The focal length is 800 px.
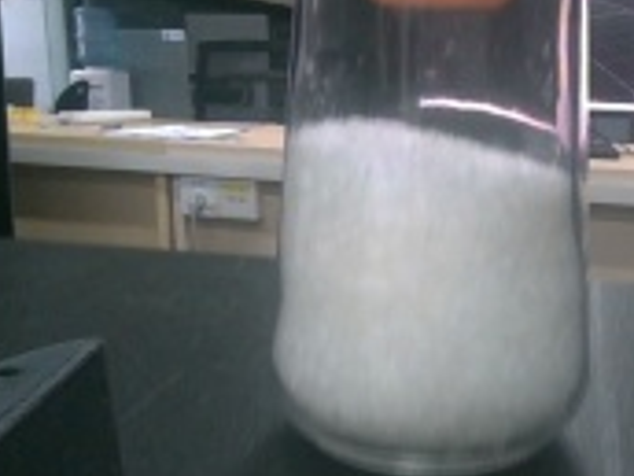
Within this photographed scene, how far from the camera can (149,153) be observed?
1729 mm

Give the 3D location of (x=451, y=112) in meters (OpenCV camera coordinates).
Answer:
(0.023, -0.021, 0.136)

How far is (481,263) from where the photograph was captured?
13.7 cm

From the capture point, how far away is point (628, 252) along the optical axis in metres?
1.43

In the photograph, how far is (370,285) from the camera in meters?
0.14

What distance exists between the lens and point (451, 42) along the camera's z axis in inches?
5.34

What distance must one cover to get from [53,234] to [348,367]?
181.4 centimetres

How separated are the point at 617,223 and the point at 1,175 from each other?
1.07 metres

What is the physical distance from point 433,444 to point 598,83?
1.81 meters

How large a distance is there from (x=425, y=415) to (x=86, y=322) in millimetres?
145

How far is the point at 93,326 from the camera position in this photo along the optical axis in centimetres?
25.0

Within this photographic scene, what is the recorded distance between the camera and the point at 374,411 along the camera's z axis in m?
0.14

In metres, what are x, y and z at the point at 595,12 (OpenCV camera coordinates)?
(0.624, -0.503, 1.778)

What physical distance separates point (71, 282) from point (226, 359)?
0.11 meters

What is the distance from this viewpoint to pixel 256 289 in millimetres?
288

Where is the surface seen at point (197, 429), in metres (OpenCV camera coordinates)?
(-0.025, 0.041, 0.174)

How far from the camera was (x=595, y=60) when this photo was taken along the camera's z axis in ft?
5.88
